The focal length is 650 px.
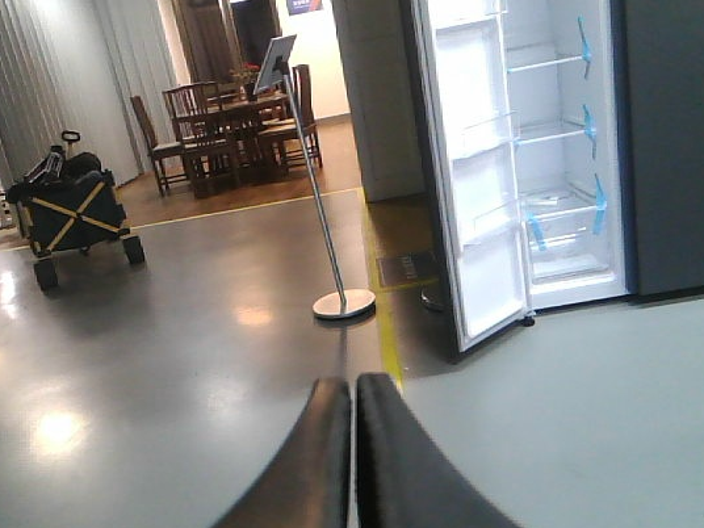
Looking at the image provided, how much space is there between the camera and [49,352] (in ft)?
9.665

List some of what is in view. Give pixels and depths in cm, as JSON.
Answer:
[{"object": "cart", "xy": [70, 212], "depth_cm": 397.6}, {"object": "fridge", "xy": [564, 141], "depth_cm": 259.1}, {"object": "door", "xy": [469, 164], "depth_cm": 196.1}]

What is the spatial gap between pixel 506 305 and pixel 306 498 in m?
2.211

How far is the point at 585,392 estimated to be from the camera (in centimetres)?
183.8

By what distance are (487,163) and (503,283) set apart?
16.64 inches

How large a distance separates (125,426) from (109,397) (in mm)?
267

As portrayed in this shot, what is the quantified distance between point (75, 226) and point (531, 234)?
289.4 cm

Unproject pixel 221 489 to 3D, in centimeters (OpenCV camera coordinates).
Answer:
(-34.4, 59.4, 172.4)

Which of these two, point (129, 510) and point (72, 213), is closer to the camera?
point (129, 510)

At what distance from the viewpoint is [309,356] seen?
2.389m

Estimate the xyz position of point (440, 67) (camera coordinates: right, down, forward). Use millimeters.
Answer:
(252, -558, 1838)

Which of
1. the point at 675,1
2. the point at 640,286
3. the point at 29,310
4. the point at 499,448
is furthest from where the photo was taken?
the point at 29,310

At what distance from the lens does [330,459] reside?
86 mm

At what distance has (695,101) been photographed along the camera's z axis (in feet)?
6.787

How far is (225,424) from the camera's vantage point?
2.036 metres

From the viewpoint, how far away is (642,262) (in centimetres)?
224.3

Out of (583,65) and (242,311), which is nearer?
(583,65)

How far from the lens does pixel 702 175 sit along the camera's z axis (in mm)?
2147
